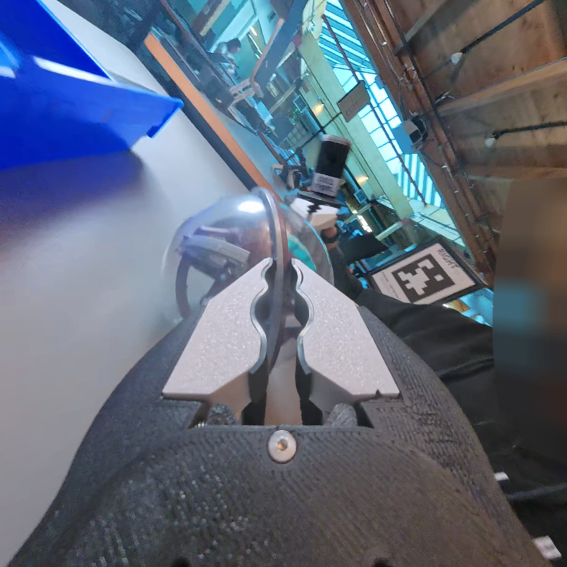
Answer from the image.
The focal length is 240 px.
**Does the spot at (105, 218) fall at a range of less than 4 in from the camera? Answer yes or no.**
No.

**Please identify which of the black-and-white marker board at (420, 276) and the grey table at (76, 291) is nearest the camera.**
grey table

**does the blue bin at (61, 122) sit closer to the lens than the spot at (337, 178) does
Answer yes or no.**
Yes.

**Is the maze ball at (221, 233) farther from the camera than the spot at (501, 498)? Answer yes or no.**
Yes.

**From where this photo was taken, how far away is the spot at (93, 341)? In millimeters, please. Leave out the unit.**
167

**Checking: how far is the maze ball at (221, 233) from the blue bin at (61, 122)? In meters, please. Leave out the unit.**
0.158

